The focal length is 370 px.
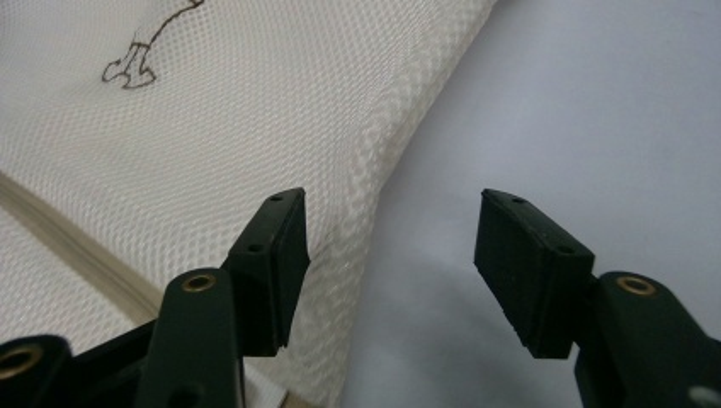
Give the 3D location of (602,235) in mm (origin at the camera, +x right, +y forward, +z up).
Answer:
(80, 120, -10)

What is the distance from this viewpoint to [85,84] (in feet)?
0.714

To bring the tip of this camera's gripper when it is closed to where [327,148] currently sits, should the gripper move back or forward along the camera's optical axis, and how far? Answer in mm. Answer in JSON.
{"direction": "forward", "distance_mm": 37}

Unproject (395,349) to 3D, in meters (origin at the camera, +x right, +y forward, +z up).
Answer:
(0.011, 0.115, -0.045)

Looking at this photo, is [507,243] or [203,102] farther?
[203,102]

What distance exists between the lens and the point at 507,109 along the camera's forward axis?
0.153 meters

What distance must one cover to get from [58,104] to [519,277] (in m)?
0.256

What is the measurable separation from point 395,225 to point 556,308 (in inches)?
2.77

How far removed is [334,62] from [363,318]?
120 millimetres

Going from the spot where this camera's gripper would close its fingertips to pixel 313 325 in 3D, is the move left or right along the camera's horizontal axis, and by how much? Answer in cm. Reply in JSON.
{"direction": "left", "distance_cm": 2.1}

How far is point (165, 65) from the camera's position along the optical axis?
0.207 meters

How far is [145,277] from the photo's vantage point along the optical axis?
0.135m

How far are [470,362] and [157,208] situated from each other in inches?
5.25

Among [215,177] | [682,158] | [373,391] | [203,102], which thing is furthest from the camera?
[203,102]

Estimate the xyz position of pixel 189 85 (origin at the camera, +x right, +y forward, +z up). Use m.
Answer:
(-0.091, 0.196, 0.063)

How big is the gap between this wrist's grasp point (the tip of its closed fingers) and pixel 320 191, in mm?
34

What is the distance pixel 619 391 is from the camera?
5.8 centimetres

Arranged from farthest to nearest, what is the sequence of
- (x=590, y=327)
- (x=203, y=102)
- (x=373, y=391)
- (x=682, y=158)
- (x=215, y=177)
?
1. (x=203, y=102)
2. (x=215, y=177)
3. (x=682, y=158)
4. (x=373, y=391)
5. (x=590, y=327)

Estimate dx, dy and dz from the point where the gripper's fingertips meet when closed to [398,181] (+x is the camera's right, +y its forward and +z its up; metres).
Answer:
(0.006, 0.033, 0.015)

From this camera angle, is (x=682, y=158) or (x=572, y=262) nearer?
(x=572, y=262)

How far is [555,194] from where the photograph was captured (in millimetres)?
130

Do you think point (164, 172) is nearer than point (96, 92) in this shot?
Yes

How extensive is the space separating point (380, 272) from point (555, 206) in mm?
65

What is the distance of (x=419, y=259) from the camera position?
12.8 centimetres

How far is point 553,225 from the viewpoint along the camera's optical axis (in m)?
0.079

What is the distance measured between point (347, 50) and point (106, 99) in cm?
14.1

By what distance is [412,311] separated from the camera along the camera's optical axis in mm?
119
